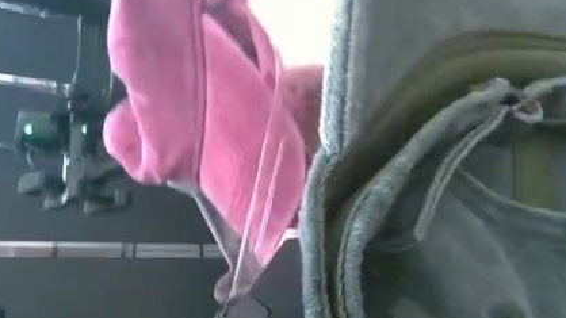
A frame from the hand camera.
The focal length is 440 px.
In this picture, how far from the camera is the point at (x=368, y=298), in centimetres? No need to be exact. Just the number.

7

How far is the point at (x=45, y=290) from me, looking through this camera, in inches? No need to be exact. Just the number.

81

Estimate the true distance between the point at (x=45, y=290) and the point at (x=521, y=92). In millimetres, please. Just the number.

2378

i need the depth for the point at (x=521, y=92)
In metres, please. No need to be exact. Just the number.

0.13

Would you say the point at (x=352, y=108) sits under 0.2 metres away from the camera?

Yes.

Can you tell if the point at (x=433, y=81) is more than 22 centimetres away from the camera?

No.

